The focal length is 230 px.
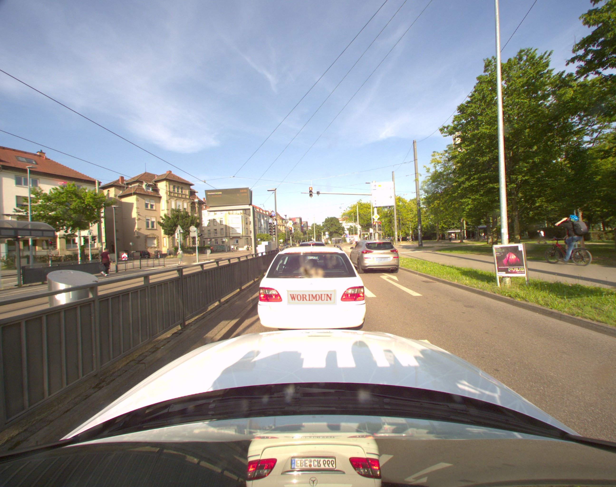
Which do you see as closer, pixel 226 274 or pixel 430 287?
pixel 226 274

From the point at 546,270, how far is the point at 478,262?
344 centimetres

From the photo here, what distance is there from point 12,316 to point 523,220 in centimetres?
2423

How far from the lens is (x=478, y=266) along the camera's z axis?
10.1m

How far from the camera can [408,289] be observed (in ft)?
24.1

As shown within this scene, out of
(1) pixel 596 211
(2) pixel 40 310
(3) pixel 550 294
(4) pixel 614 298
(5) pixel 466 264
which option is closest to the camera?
(4) pixel 614 298

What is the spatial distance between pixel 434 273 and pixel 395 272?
1.79 m

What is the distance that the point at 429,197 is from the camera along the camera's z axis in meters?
24.1

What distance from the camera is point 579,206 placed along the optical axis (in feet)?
40.3

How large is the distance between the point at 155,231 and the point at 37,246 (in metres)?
16.2

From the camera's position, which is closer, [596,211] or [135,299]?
[135,299]

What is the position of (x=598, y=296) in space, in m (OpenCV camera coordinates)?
(5.92, 1.11, 4.77)

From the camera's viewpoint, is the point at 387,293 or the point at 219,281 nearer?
the point at 219,281

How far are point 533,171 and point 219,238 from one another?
76536 millimetres

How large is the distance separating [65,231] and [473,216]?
150ft

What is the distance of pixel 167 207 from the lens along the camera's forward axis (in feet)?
155

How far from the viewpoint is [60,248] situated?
33.0 meters

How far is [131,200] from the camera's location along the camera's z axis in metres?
44.3

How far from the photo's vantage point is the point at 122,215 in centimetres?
4564

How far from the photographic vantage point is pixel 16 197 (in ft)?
101

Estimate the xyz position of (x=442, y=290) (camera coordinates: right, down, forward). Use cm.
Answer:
(395, 146, 699)

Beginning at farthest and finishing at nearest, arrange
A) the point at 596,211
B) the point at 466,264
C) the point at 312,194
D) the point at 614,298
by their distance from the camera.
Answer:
the point at 312,194
the point at 596,211
the point at 466,264
the point at 614,298

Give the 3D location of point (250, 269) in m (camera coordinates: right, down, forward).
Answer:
(-2.04, 0.88, 7.56)
